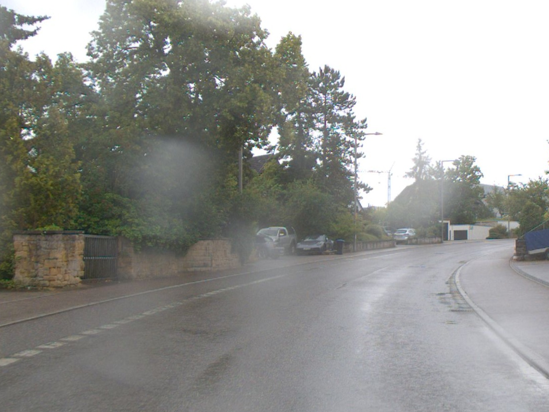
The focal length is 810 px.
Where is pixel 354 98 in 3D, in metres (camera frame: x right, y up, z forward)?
(6.32, 8.02, 63.32)

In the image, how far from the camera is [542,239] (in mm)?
42741

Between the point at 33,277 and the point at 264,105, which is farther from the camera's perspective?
the point at 264,105

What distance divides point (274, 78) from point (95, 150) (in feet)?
22.3

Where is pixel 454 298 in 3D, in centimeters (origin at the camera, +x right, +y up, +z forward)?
(421, -208, 1863)

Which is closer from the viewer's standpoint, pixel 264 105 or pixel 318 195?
pixel 264 105

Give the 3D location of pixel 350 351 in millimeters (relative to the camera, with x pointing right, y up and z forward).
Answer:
(981, -1800, 10378)

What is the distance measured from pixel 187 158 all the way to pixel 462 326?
15841 mm

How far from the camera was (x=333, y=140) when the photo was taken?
6331 cm

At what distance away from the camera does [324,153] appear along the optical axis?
63814 mm

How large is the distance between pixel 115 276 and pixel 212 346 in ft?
42.0

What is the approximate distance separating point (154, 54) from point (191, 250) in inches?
252

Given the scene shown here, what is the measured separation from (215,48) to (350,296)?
34.7 feet

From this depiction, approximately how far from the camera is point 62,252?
63.3 ft

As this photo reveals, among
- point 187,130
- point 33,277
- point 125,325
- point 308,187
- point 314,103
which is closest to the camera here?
point 125,325

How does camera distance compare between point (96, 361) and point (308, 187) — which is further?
point (308, 187)

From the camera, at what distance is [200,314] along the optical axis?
48.6ft

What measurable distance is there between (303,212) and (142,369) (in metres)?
49.2

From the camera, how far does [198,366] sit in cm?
915

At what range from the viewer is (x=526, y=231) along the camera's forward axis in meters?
43.0

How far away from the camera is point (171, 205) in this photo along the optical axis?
1012 inches

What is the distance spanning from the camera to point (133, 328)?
12622 mm

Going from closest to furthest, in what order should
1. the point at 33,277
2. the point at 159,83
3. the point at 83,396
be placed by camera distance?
the point at 83,396
the point at 33,277
the point at 159,83
